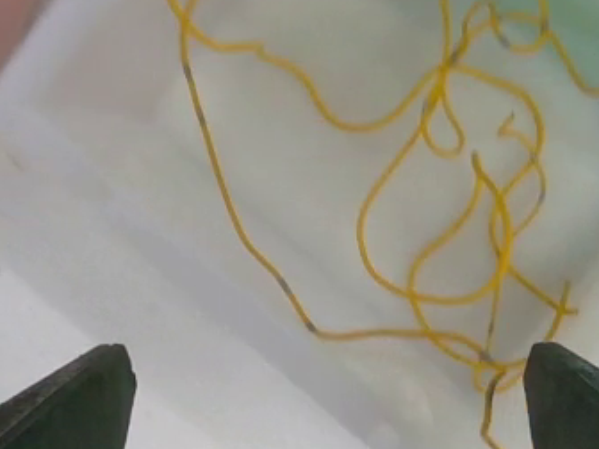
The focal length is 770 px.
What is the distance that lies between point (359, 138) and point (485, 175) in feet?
0.137

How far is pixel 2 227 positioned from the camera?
270mm

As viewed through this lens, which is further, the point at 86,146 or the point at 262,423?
the point at 262,423

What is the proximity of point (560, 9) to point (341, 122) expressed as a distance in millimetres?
79

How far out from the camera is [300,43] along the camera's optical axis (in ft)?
0.810

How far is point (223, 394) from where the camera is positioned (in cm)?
26.6

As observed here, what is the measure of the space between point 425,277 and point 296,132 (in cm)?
6.2

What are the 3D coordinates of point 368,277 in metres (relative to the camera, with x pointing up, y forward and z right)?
(-0.017, 0.252, 0.023)

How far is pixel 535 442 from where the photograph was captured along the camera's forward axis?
13.6 cm

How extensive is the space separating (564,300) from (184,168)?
13.0cm

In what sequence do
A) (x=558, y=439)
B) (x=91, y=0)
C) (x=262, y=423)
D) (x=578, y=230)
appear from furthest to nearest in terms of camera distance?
1. (x=262, y=423)
2. (x=578, y=230)
3. (x=91, y=0)
4. (x=558, y=439)

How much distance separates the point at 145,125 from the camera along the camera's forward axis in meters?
0.257

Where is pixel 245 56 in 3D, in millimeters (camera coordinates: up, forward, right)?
(53, 250, -17)

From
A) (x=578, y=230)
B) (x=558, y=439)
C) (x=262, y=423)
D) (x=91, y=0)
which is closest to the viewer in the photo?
(x=558, y=439)

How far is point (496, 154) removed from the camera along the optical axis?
0.241 m

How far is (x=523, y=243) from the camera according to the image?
243mm

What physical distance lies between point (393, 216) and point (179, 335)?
0.084m

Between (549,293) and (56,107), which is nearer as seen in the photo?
(56,107)

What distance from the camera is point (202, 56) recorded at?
9.90 inches

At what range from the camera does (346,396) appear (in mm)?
184

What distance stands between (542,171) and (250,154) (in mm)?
93

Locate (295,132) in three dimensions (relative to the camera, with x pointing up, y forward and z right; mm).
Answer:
(29, 250, -1)
